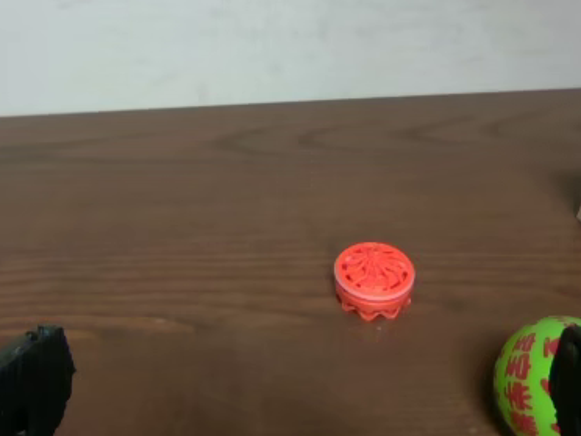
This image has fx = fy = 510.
* **the green ball at 525,358 from fingertips, gripper axes:** right: 10.3 cm, down: 10.6 cm, forward: 10.1 cm
* **hand lateral shift for the orange disc at 372,268:** right: 4.5 cm
* **approach-axis distance from fingertips to the orange disc at 372,268:** 20.1 cm
